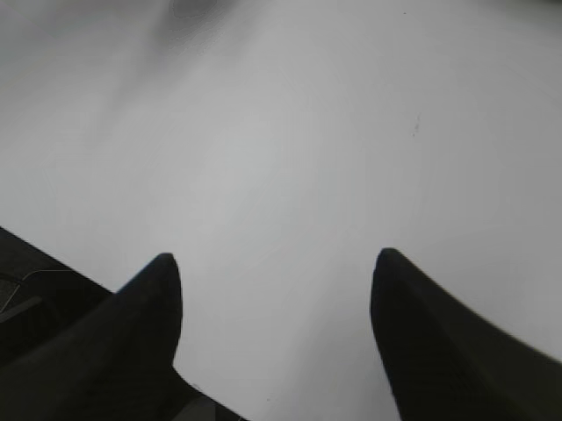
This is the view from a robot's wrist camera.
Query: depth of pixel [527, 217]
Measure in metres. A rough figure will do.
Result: I'd estimate 0.30 m.
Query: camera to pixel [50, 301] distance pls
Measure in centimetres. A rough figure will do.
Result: I'd say 76 cm.
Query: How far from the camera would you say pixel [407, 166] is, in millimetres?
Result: That's 309 mm.
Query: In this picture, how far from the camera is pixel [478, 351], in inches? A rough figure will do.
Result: 3 in.
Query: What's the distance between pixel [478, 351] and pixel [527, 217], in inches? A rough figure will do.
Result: It's about 10 in.
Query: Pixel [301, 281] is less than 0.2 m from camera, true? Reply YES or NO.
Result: NO
